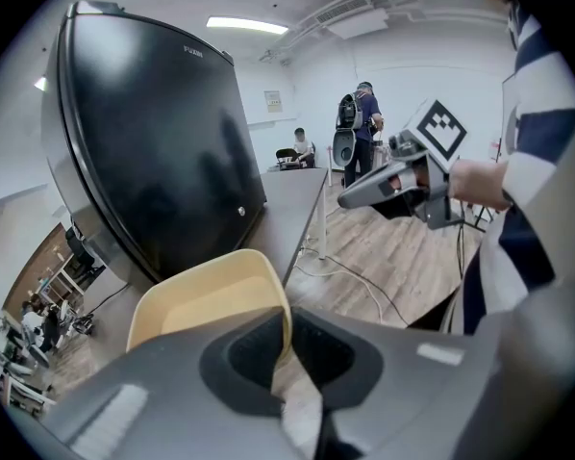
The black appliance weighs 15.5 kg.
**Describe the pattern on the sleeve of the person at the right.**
It has broad navy and white stripes.

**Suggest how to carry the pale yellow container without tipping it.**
Grip the rim firmly and keep it level.

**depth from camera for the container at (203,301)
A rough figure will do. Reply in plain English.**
About 15 cm.

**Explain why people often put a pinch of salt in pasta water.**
Salt seasons the pasta as it cooks, giving it more flavor.

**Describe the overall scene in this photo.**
A gripper in a bright indoor workspace is holding the edge of a pale yellow container beside a black fridge-like appliance on a grey table. On the right, someone in striped sleeves holds another gripper device with a square marker on it. Other people are in the background of the white-walled room.

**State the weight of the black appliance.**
15.5 kg

